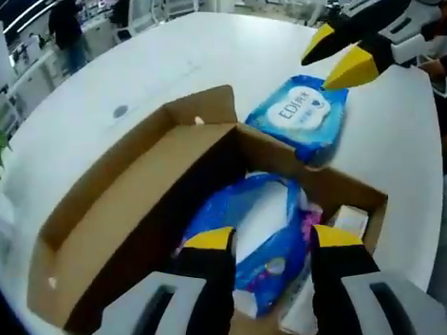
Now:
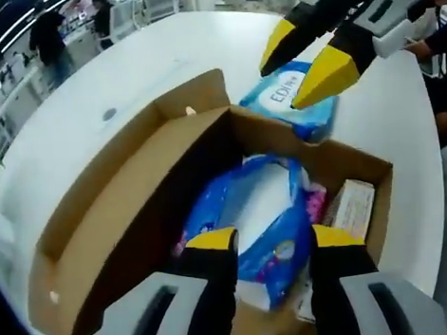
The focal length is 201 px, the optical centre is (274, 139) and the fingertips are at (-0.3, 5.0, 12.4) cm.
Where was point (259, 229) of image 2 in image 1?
[253, 244]
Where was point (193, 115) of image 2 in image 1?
[201, 125]
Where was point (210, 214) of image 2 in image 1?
[209, 226]
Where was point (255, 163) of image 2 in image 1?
[257, 180]
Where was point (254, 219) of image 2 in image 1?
[250, 235]
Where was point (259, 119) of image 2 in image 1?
[264, 139]
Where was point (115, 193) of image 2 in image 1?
[121, 192]
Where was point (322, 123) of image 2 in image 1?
[327, 143]
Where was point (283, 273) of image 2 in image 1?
[272, 286]
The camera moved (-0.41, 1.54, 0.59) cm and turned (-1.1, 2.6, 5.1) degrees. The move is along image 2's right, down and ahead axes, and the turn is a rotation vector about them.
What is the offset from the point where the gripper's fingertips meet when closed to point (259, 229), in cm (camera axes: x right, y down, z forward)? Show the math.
Same point in image 1: (253, 244)
Lens distortion: too large to triangulate
Depth by eye ≈ 14.7 cm
Right of the camera ≈ -1.2 cm
Down from the camera ≈ 7.0 cm
From the fingertips = (right, down, depth) - fingertips = (-1.2, 7.0, 14.7) - (-0.3, 5.0, 12.4) = (-0.9, 2.0, 2.3) cm
Would the fingertips close on that exact spot? no
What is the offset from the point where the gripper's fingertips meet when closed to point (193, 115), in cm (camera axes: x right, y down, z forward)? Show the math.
Same point in image 1: (201, 125)
Lens distortion: too large to triangulate
Depth by eye ≈ 22.0 cm
Right of the camera ≈ -9.5 cm
Down from the camera ≈ -2.8 cm
From the fingertips = (right, down, depth) - fingertips = (-9.5, -2.8, 22.0) - (-0.3, 5.0, 12.4) = (-9.2, -7.8, 9.6) cm
Would the fingertips close on that exact spot? no
